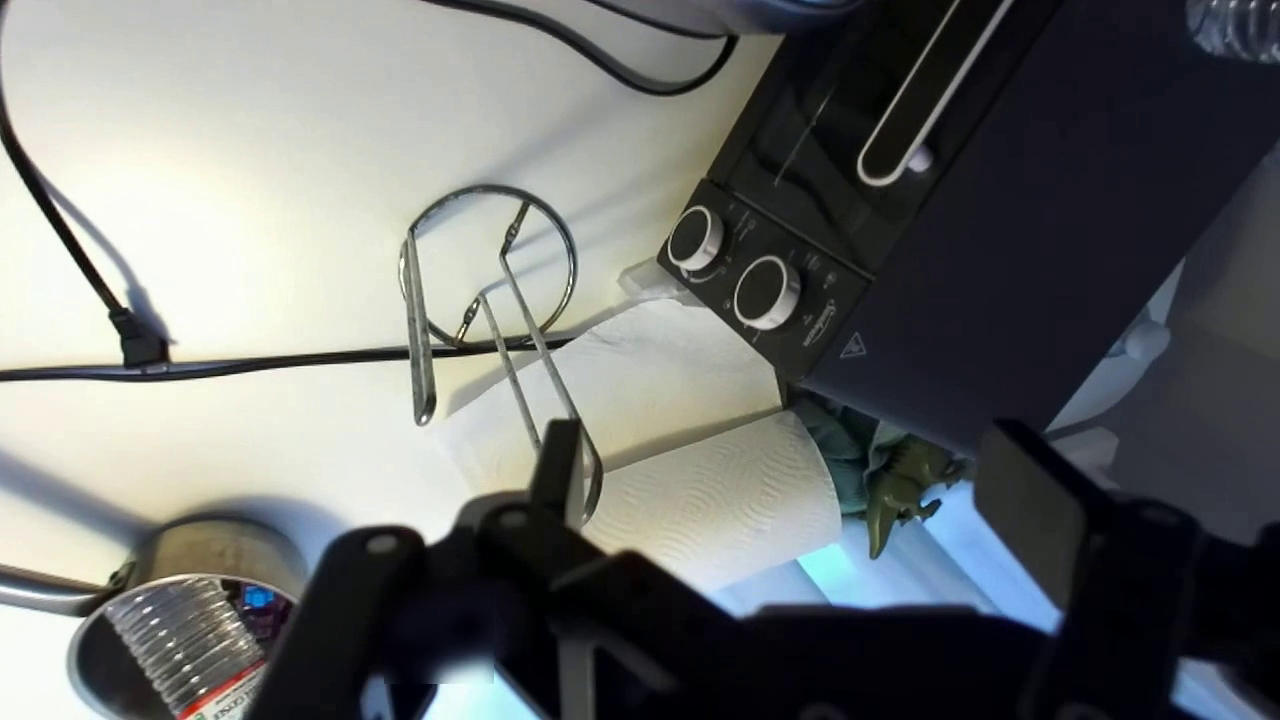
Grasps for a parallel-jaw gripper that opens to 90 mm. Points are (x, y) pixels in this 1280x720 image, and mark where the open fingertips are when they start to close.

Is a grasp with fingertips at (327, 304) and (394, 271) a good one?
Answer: No

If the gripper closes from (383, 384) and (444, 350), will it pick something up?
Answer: Yes

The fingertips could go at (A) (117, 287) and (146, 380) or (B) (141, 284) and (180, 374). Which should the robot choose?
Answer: A

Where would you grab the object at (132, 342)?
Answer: [[103, 337], [180, 332]]

